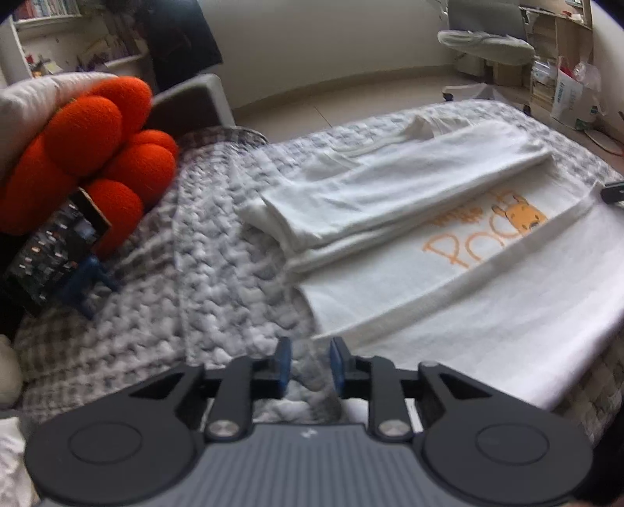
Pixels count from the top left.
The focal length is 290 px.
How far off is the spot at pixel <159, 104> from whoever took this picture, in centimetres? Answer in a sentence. Relative to the camera, the spot at pixel <159, 104> sits at a depth of 47.7 cm.
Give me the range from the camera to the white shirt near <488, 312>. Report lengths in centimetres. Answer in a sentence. The estimated depth of the white shirt near <488, 312> from the camera is 17.0 cm.
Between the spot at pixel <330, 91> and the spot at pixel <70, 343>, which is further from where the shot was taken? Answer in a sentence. Comparing how far the spot at pixel <70, 343> and the spot at pixel <330, 91> are from the camera, the farther is the spot at pixel <330, 91>.
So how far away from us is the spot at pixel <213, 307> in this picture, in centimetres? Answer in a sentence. The spot at pixel <213, 307> has a depth from the camera of 23.5 cm.
